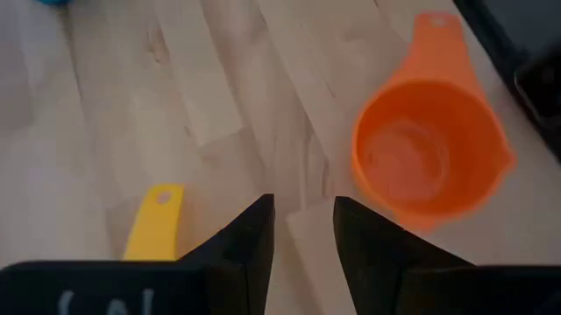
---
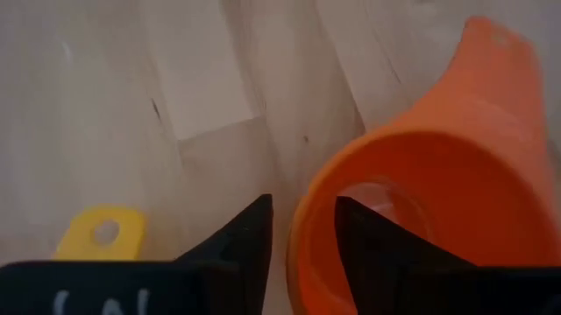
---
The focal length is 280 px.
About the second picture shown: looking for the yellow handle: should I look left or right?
left
